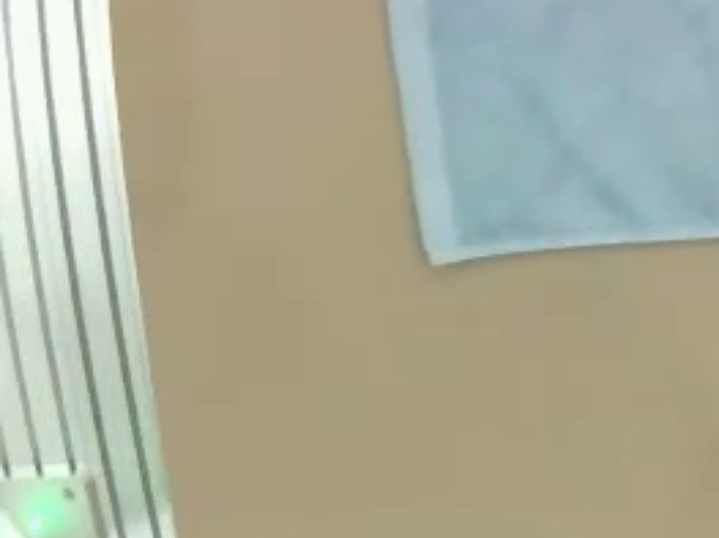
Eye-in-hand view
<question>What distance separates the point at 591,118 from the camera in cm? Answer in JSON.</question>
<answer>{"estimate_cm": 52.4}</answer>
<question>Is the gap between the camera and the point at 471,525 smaller than 28 centimeters? Answer in JSON.</question>
<answer>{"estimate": false}</answer>
<question>Is the point at 304,55 more remote from the camera than the point at 39,129? Answer in JSON.</question>
<answer>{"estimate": false}</answer>
<question>The point at 159,301 is how far from the camera in cm? Answer in JSON.</question>
<answer>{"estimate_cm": 57.3}</answer>
